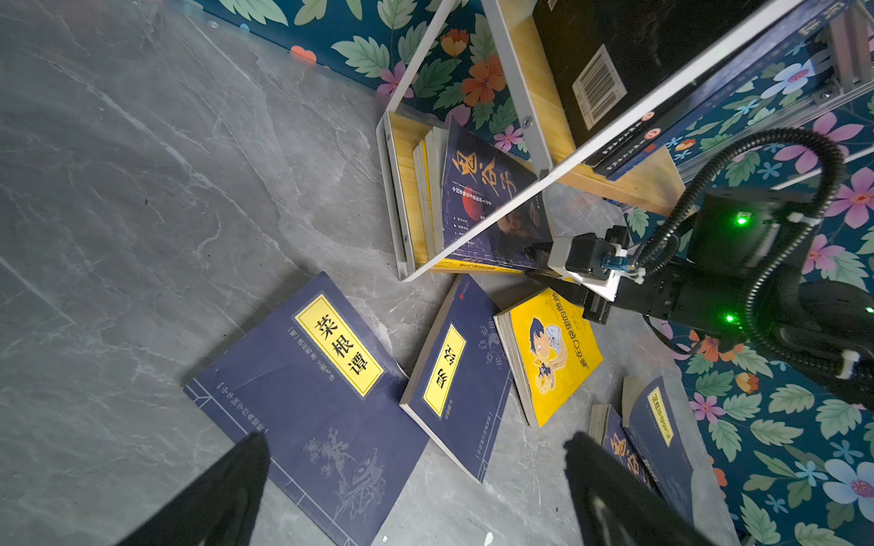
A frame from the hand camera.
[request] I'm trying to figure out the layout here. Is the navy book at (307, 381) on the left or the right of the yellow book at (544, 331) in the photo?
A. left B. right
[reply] A. left
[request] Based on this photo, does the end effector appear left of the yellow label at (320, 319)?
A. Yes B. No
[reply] B. No
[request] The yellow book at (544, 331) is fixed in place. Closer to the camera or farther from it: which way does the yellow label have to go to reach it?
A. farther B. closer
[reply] A. farther
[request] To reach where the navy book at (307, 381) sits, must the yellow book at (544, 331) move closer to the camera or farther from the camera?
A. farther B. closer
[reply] B. closer
